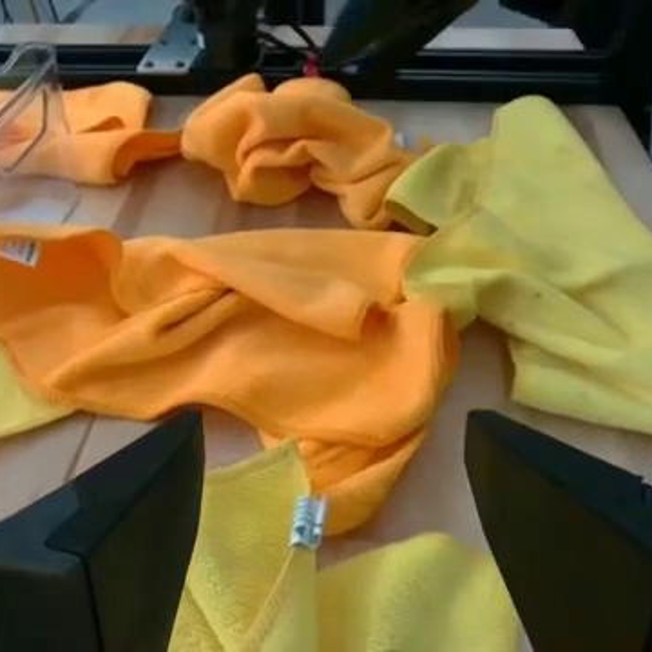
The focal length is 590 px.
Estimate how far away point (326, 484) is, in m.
0.258
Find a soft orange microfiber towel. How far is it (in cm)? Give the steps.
Location: (252, 323)
Endpoints: (19, 374), (445, 383)
Apparent size = √((445 - 19)² + (383 - 374)²) = 426 px
True size ≈ 22.4 cm
Distance = focal length × true size / apparent size = 590 × 22.4 / 426 = 31.0 cm
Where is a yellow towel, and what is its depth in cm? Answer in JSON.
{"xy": [542, 261], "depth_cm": 32.4}
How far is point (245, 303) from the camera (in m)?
0.330
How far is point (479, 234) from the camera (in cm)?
32.3
